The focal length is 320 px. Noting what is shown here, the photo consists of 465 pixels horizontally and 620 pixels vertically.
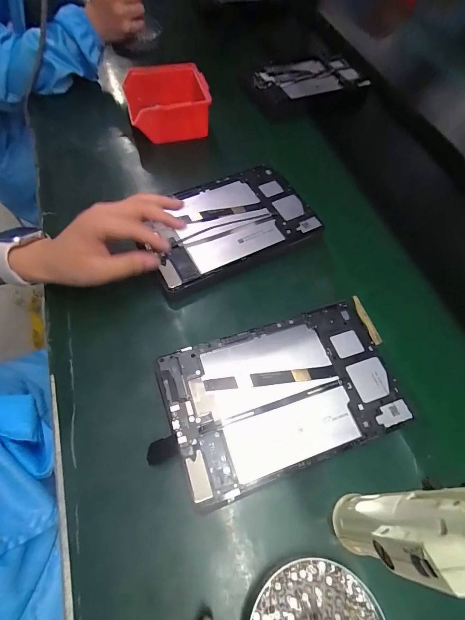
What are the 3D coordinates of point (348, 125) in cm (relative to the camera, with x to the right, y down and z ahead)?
(25.4, -40.4, 69.5)

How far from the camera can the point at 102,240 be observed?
33.2cm

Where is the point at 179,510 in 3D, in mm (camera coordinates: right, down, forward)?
(-52, 193, 307)

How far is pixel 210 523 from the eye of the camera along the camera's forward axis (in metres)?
0.301

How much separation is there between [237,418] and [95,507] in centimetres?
15.7

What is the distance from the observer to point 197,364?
1.127 feet

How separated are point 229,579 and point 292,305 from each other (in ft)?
1.006

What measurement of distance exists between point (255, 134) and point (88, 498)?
2.215 feet

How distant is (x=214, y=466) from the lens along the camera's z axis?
0.966ft

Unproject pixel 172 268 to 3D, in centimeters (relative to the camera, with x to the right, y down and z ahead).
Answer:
(-7.6, -5.1, 39.7)

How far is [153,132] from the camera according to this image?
1.824 feet

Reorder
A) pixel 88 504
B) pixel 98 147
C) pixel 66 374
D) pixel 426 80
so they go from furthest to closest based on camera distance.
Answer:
pixel 426 80
pixel 98 147
pixel 66 374
pixel 88 504

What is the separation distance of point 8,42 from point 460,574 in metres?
0.799

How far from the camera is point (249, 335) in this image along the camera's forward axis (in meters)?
0.365

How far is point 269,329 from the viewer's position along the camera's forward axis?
1.214 ft

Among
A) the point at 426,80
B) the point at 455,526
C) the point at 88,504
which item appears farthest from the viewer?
the point at 426,80

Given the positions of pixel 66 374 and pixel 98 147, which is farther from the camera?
pixel 98 147

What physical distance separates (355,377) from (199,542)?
0.735ft

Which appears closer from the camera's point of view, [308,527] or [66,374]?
[308,527]

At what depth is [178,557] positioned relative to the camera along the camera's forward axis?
0.289 m

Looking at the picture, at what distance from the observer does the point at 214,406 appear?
1.063 feet

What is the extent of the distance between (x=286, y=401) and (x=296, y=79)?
2.103ft

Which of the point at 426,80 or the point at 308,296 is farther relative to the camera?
the point at 426,80
